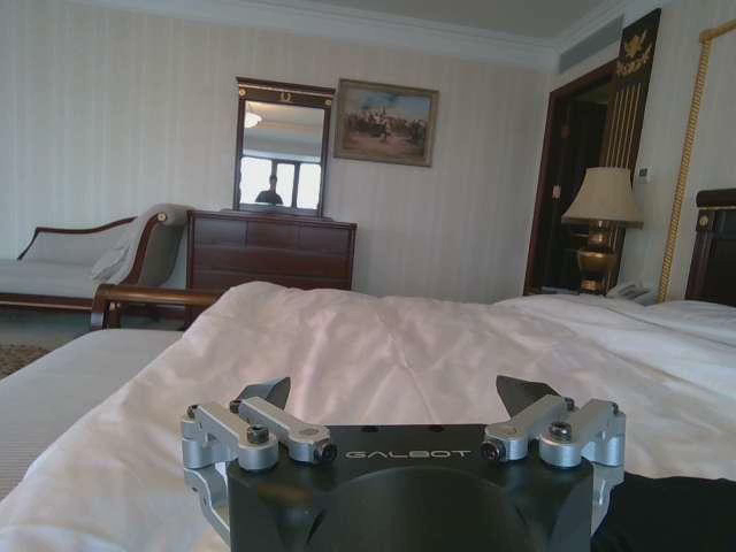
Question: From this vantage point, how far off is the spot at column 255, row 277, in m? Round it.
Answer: 3.21 metres.

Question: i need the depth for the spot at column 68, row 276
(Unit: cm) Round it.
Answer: 287 centimetres.

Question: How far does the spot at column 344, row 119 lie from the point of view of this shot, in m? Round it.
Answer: 3.61 metres.

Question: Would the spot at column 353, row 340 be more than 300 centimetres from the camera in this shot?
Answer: No.

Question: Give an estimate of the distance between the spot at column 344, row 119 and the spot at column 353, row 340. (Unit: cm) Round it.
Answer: 295 centimetres.

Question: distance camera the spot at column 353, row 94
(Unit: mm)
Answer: 3598 millimetres.

